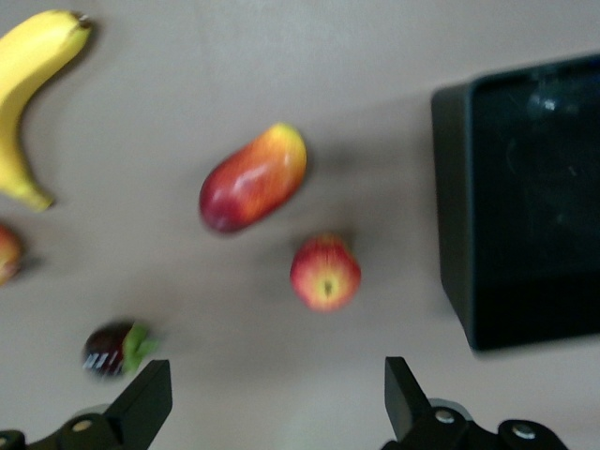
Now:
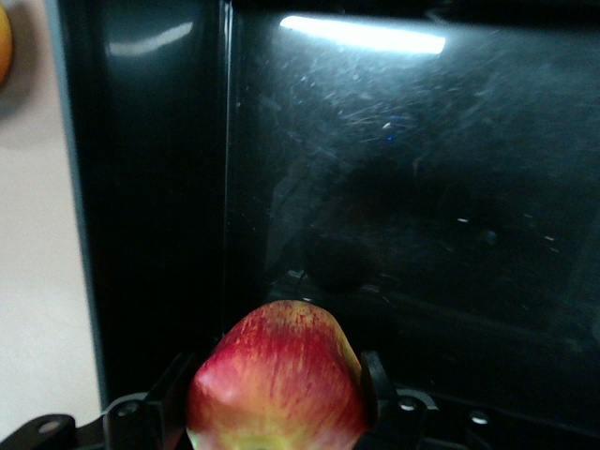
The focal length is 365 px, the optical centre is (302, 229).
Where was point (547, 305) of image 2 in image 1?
out of view
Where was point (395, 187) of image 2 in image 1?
[539, 162]
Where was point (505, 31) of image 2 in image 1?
[582, 73]
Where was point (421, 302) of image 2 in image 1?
[562, 217]
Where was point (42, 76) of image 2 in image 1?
[315, 165]
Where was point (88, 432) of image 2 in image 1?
on the gripper
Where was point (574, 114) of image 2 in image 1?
out of view
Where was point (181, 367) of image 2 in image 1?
on the gripper
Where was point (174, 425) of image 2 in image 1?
on the gripper
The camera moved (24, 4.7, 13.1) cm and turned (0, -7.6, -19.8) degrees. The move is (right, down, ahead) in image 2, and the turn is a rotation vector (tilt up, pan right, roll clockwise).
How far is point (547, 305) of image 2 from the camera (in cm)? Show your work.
In image 1: out of view, so can't triangulate
Depth: about 19.2 cm
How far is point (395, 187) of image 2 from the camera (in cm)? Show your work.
In image 1: (539, 162)
Lens distortion: small
Corrected for the turn = (539, 162) rotated by (0, 7.6, 19.8) degrees = (624, 257)
Parallax in x = 624 - 395 = 229 px
Pixels from centre = 624 - 302 = 322 px
Depth = (focal length * move right - pixels from centre * move ahead) / parallax = (365 * 24 - 322 * 13.1) / 229 = (8760 - 4218.2) / 229 = 4541.8 / 229 = 19.8 cm
